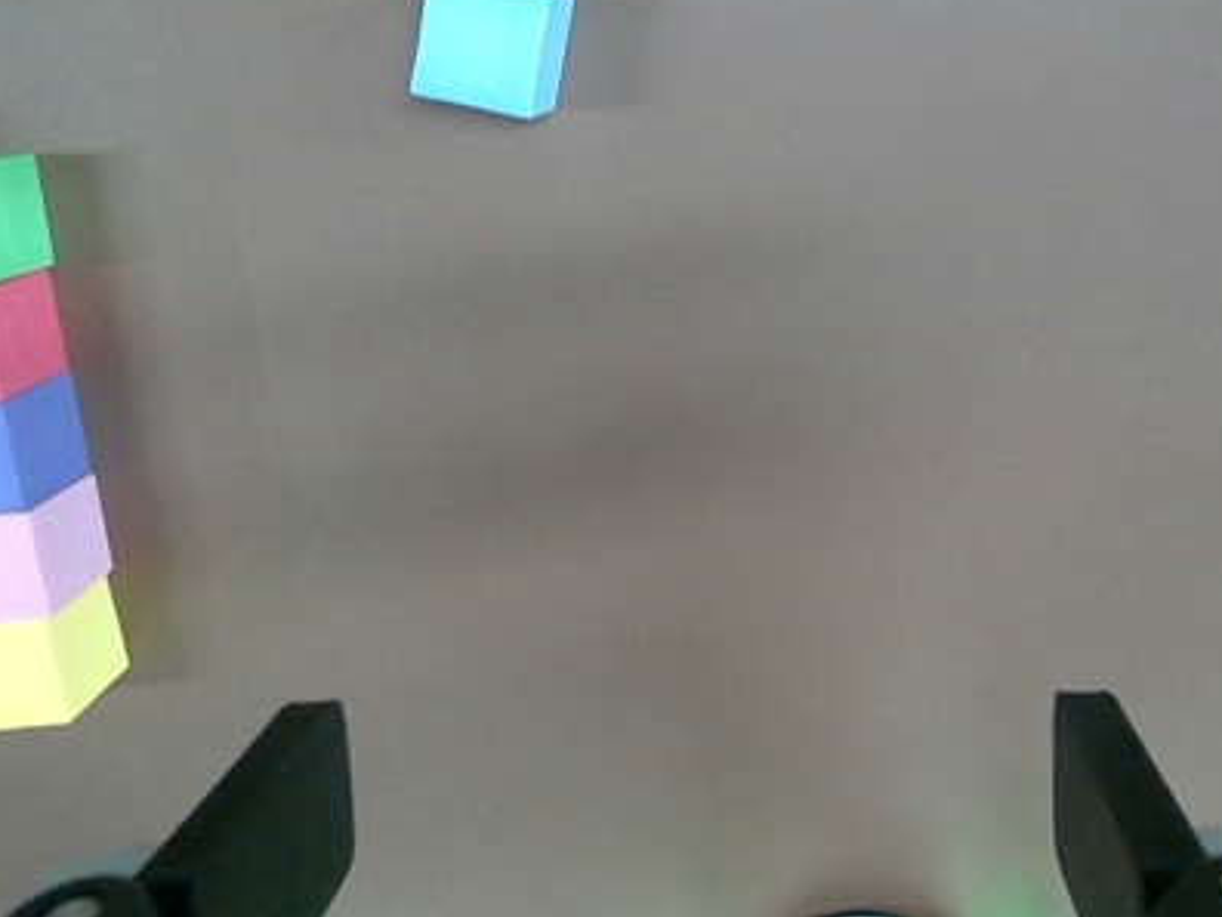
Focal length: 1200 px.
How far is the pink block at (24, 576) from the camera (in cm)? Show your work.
Physical size ≈ 5.7 cm
Edge pixels: (8, 513), (34, 615)
Apparent size = √((34 − 8)² + (615 − 513)²) = 105 px
Depth = focal length × physical size ÷ apparent size = 1200 × 5.7 ÷ 105 = 65.1 cm
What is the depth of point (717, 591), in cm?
68.6
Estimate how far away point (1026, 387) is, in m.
0.66
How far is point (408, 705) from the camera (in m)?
0.70
